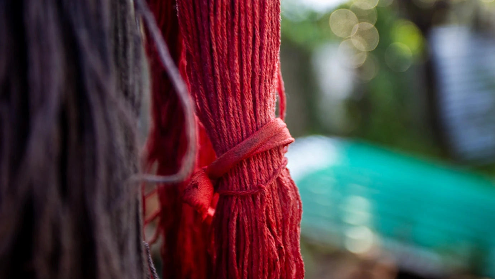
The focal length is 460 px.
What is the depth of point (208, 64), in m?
0.238
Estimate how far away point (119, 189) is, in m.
0.220
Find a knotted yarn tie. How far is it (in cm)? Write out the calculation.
Location: (233, 158)
Opposite edges: (185, 202), (286, 128)
Size in the image = sqrt((286 - 185)^2 + (202 - 128)^2) = 125 px
True size: about 6.5 cm
Depth = focal length * true size / size in the image = 460 * 6.5 / 125 = 23.9 cm
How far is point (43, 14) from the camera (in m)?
0.214
